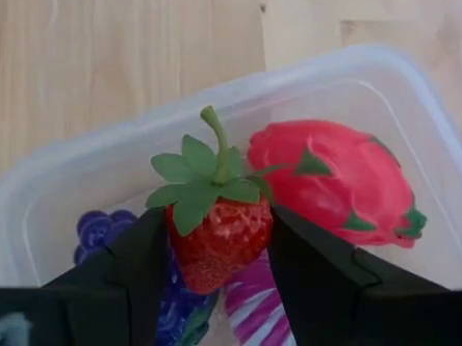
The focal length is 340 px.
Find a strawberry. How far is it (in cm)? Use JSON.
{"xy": [220, 227], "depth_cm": 8.1}
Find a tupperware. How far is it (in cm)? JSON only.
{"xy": [36, 196], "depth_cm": 15.7}
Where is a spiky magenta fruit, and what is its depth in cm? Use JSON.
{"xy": [333, 184], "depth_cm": 12.3}
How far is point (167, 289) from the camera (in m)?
0.106
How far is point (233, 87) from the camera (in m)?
0.178
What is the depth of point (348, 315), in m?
0.061
